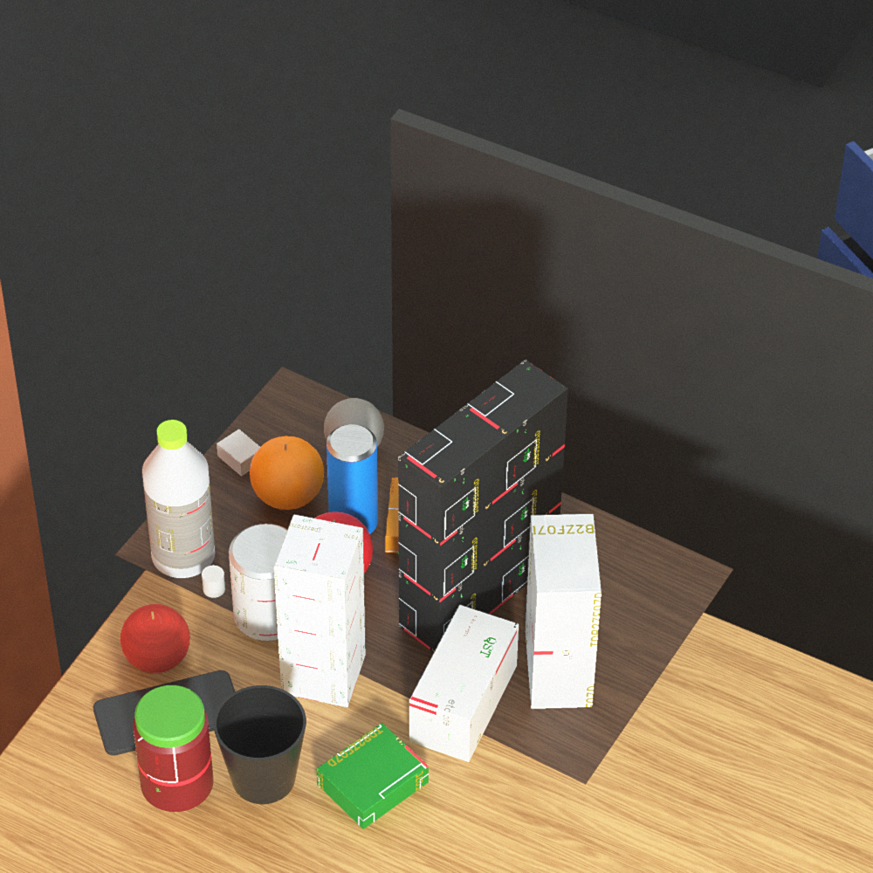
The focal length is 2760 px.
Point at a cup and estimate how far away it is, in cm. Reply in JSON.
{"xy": [261, 741], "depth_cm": 277.7}
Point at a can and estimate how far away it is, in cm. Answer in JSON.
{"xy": [256, 580], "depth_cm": 280.9}
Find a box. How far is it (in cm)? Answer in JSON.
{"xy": [320, 609], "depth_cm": 272.0}
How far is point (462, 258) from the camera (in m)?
3.251
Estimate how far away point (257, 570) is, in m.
2.809
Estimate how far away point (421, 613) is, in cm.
284.8
